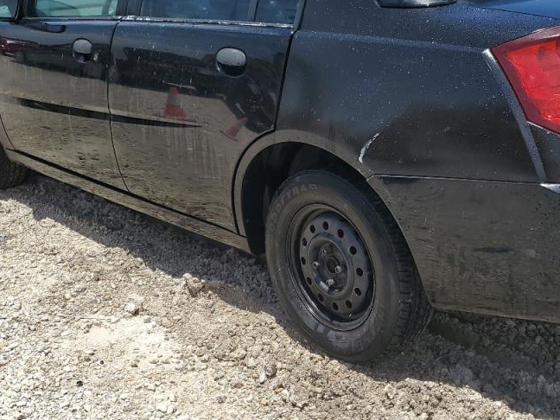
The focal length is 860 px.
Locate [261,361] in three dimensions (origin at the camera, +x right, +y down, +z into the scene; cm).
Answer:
(-6, 55, 318)

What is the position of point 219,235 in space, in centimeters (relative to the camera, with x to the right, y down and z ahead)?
(-23, 10, 347)

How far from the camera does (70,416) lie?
2978 millimetres

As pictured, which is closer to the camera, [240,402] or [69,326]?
[240,402]

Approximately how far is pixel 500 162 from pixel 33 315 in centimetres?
217

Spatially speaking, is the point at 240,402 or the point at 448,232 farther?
the point at 240,402

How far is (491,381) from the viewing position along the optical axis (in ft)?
9.49

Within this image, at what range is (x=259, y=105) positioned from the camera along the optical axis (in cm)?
297

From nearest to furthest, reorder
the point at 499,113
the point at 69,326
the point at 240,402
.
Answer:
the point at 499,113
the point at 240,402
the point at 69,326

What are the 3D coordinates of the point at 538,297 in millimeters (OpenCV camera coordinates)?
(741, 253, 2415)

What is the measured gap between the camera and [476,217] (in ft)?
7.92

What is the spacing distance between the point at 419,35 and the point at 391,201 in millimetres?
511

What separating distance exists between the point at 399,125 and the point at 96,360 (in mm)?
1518

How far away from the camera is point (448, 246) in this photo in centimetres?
251

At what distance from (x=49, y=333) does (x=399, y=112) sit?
177 cm

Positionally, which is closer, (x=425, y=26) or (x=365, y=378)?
(x=425, y=26)

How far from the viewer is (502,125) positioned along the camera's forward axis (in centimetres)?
229

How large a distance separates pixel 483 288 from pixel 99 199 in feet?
9.55

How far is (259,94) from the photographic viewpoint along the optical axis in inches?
117

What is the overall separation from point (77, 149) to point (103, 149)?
264mm

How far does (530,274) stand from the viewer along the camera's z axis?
7.83 ft

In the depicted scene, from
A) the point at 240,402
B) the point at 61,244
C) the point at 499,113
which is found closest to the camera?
the point at 499,113

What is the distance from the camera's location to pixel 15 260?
422 centimetres
